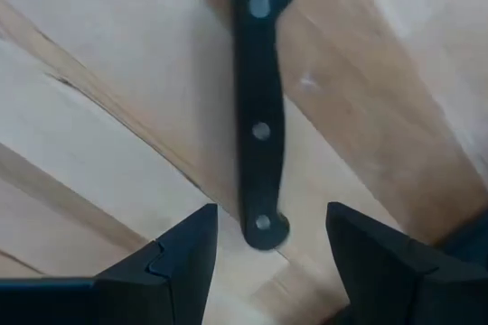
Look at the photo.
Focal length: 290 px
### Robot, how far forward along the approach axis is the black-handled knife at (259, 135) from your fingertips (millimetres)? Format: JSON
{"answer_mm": 14}

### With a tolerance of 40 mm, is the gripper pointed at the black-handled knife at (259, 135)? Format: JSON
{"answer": true}

